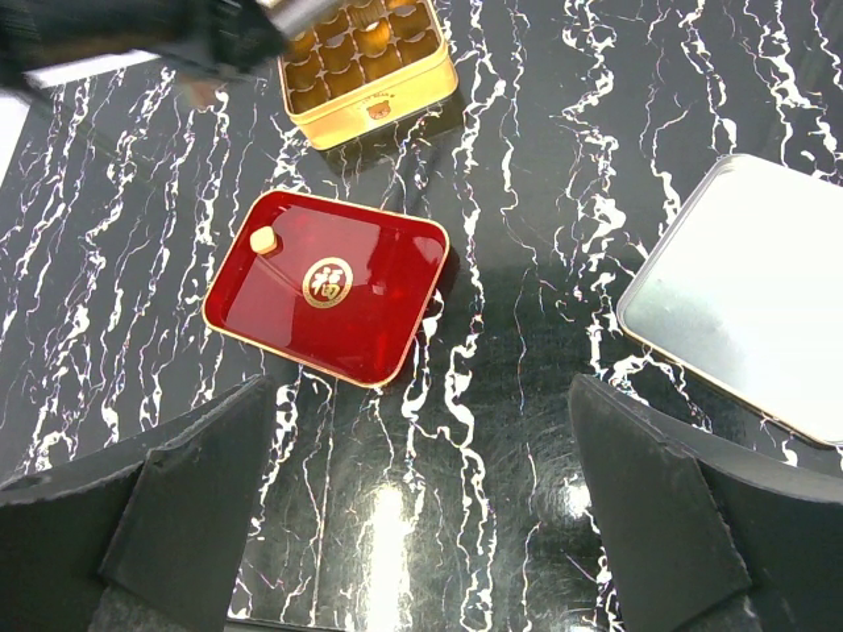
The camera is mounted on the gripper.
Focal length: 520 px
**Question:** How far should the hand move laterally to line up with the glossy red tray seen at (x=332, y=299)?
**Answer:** 91 millimetres to the left, approximately.

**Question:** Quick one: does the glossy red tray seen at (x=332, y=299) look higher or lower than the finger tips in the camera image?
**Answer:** In the camera image, the glossy red tray seen at (x=332, y=299) appears higher than the finger tips.

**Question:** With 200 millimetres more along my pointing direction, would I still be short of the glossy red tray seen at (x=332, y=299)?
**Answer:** yes

